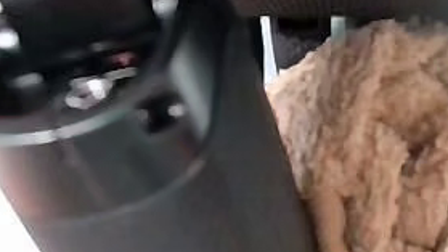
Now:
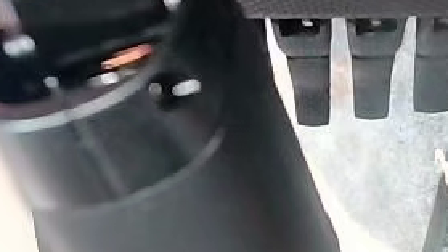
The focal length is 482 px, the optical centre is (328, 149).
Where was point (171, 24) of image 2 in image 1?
on the gripper
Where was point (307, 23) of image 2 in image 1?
moved
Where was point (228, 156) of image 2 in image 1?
on the gripper
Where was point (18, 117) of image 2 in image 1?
on the gripper
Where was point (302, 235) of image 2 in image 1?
on the gripper
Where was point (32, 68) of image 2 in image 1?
on the gripper
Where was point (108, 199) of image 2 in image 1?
on the gripper
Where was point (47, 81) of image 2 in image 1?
on the gripper
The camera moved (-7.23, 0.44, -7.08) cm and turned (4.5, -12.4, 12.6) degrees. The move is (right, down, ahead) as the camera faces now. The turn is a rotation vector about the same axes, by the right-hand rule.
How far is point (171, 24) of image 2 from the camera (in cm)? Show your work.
Same point in image 1: it moves with the camera, so can't triangulate
Depth ≈ 5.4 cm
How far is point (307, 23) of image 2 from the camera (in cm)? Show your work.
Same point in image 1: it moved, so can't triangulate
Depth ≈ 12.1 cm
